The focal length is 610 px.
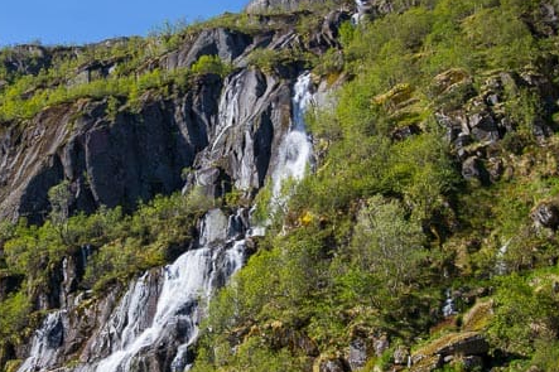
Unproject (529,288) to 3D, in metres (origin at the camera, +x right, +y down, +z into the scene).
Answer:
(15.05, 6.28, 38.73)

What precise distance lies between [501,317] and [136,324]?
126 ft

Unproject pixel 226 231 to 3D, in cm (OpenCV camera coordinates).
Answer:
(-703, 599, 7887)

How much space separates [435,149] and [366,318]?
65.6ft

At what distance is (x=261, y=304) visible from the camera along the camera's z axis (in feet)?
174

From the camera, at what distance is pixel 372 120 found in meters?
70.8

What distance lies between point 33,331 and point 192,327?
82.6 ft

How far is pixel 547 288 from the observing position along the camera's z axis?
3820 cm

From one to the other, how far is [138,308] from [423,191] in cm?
3178

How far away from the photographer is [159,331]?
58407 mm

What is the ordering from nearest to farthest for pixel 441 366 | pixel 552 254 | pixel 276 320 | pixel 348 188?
1. pixel 441 366
2. pixel 552 254
3. pixel 276 320
4. pixel 348 188

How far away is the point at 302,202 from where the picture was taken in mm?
64295

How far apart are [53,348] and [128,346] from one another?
1194 centimetres

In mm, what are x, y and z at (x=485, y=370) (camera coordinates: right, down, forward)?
(11428, 10392, 35237)

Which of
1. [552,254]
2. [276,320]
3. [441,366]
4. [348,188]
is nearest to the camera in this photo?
[441,366]

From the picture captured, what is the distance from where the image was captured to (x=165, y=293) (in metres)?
63.5

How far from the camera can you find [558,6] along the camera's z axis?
80.2m

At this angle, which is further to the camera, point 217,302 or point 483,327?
point 217,302

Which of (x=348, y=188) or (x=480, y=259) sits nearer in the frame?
(x=480, y=259)

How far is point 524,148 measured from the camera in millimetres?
56504

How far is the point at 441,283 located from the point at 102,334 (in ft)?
118

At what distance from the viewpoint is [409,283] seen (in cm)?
4772

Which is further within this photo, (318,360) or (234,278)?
(234,278)
